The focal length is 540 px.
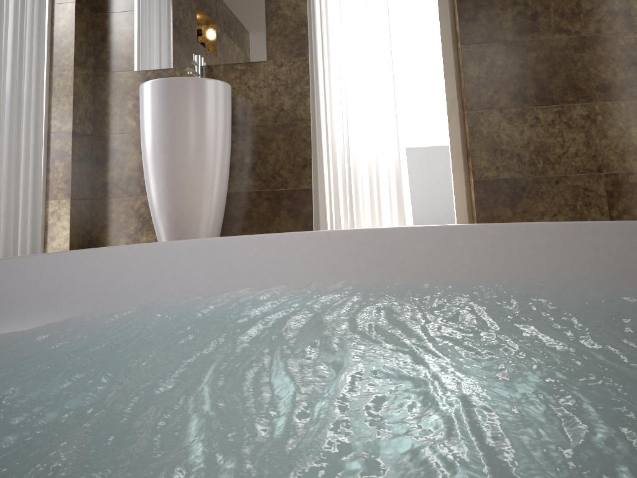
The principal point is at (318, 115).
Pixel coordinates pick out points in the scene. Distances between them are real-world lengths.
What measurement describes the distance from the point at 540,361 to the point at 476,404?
182 millimetres

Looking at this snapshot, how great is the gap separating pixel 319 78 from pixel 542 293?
6.36ft

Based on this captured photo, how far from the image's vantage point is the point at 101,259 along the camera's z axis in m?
1.17

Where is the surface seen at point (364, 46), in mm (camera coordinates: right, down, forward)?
(246, -371, 2892)

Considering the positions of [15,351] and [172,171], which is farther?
[172,171]

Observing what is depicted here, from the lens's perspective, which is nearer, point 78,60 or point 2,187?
point 2,187

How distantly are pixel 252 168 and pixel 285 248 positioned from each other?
153cm

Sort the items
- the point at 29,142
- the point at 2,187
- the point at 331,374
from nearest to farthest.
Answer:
the point at 331,374 → the point at 2,187 → the point at 29,142

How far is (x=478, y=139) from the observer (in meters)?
2.78

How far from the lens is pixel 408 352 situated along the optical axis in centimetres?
73

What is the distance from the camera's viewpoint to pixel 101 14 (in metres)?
3.14

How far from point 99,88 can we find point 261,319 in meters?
2.47

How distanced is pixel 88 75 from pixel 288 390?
2790mm

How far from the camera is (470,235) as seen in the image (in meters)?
1.40

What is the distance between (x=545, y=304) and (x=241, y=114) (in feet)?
7.03

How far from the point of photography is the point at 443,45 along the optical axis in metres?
2.98

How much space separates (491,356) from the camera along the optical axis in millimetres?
701

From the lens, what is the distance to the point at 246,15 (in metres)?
3.03

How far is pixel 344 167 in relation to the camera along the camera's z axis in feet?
9.17

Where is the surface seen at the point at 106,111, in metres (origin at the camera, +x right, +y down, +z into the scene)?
(-1.20, -0.02, 3.05)

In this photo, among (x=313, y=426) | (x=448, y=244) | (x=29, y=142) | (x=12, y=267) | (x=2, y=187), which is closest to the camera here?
(x=313, y=426)

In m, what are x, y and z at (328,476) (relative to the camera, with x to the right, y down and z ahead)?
(0.01, 0.28, 0.42)
